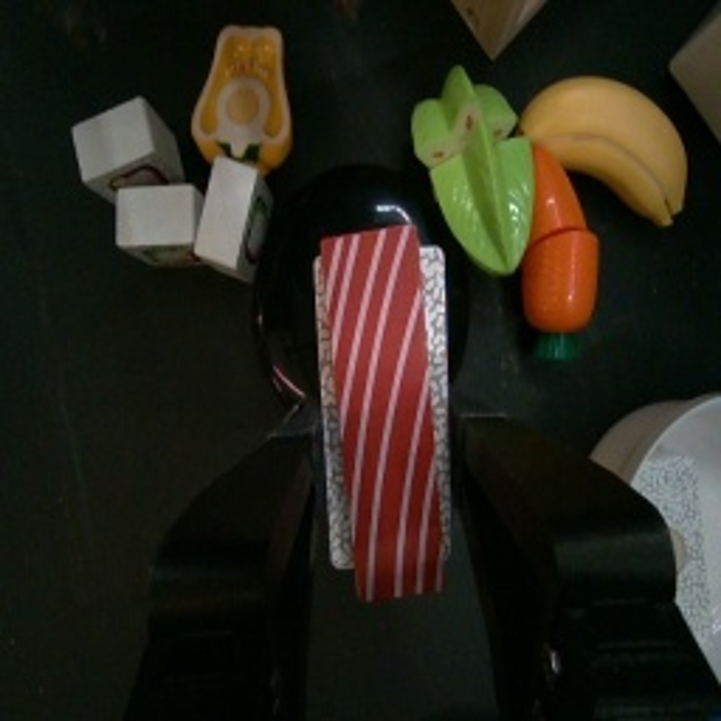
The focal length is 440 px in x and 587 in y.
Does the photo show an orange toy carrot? Yes.
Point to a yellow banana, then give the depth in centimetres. (x=612, y=136), 21.9cm
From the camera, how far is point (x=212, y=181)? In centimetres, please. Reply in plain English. 20.5cm.
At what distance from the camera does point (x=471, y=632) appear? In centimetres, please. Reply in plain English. It's 23.4cm away.
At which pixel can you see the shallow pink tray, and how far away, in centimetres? There isn't a shallow pink tray in this view.
